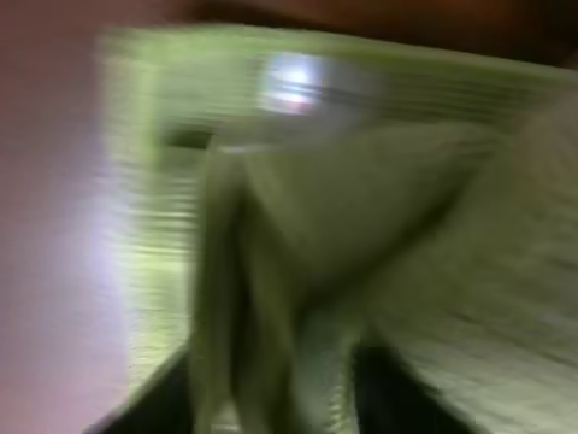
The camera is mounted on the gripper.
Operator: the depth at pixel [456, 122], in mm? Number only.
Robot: 97
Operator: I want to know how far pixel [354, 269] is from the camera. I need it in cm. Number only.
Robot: 11.2
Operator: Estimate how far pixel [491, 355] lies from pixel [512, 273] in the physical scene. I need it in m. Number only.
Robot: 0.028
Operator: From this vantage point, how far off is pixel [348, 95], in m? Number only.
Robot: 0.096
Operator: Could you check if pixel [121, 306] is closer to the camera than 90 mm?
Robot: No
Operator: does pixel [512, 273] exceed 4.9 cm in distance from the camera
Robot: Yes
